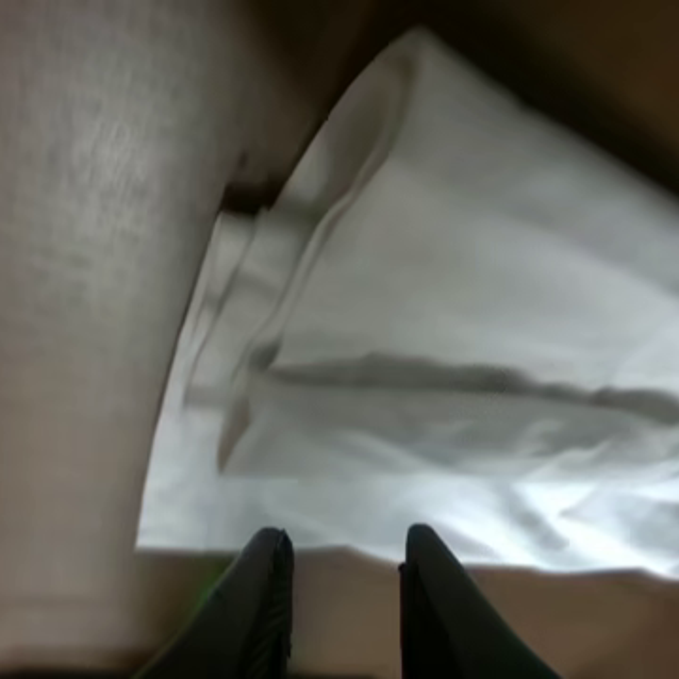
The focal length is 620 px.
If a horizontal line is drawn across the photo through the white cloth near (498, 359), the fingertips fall below it.
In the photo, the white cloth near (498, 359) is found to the right of the gripper.
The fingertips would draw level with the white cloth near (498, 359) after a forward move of 7.2 centimeters.
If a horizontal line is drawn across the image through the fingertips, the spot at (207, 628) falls below it.
